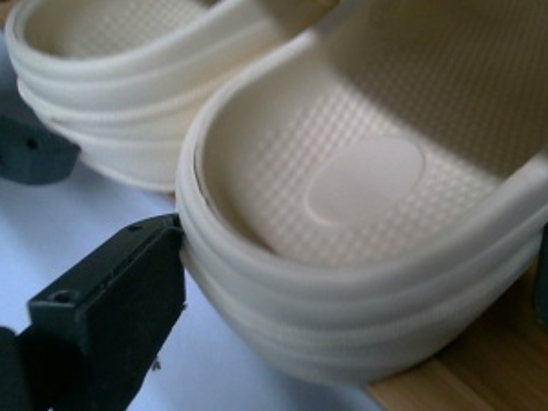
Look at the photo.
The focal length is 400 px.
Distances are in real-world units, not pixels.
(1) How far off is point x=490, y=225 from point x=8, y=72? Answer in a sentence.
Solution: Between point x=8, y=72 and point x=490, y=225, the distance is 9.7in.
(2) If you measured straight from point x=521, y=373 to point x=176, y=337 with a ruler, what would you get? Answer in a sentence.
Solution: distance from point x=521, y=373 to point x=176, y=337 is roughly 4.2in
(3) How far away from the viewer does point x=490, y=225 sit? Answer in a sentence.
Solution: Point x=490, y=225 sits 2.9in from the camera.
